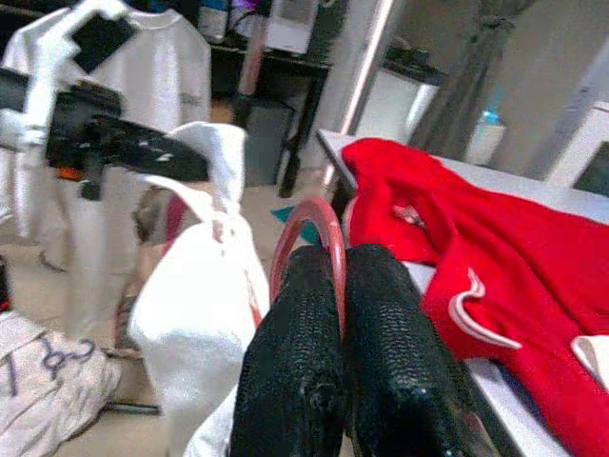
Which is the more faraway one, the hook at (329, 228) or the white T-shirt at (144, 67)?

The white T-shirt.

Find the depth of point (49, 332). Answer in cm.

98.2cm.

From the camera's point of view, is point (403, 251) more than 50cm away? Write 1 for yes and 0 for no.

0

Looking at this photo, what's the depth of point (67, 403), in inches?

33.7in.

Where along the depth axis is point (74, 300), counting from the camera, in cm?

69.3cm.

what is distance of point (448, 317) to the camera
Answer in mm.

283mm.

